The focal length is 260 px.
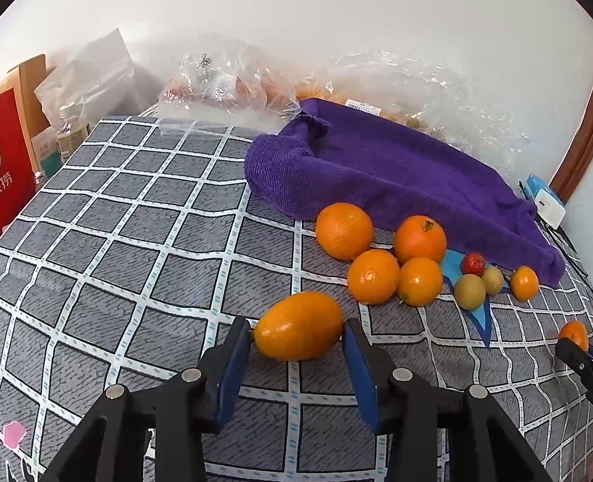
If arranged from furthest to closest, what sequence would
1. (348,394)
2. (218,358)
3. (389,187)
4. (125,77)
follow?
(125,77) > (389,187) > (348,394) > (218,358)

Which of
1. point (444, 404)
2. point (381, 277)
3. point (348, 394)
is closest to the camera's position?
point (444, 404)

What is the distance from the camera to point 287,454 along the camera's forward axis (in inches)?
3.37

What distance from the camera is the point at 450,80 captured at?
386mm

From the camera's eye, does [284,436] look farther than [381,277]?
No

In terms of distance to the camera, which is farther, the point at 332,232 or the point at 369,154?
the point at 369,154

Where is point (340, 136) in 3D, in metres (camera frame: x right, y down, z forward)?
(0.057, -0.135, 0.321)

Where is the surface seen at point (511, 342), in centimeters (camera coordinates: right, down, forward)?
(17.7, 8.0, 15.1)

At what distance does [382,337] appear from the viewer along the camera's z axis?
0.455 ft

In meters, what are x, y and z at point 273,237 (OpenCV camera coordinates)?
(-0.016, -0.002, 0.178)

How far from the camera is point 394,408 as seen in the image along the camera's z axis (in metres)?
0.06

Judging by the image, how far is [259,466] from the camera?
80 mm

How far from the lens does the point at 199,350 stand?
113 mm

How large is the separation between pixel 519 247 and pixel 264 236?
0.25 m

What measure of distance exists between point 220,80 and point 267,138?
7.48 inches

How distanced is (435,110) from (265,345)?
48.9cm

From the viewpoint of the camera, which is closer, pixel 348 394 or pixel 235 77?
pixel 348 394

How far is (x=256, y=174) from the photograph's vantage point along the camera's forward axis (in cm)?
17.9

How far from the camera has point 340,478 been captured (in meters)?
0.08

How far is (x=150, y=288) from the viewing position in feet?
0.43

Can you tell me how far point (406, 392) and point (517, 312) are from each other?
0.690ft

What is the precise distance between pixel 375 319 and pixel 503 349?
11.9 centimetres

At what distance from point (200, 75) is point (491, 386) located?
43.8cm
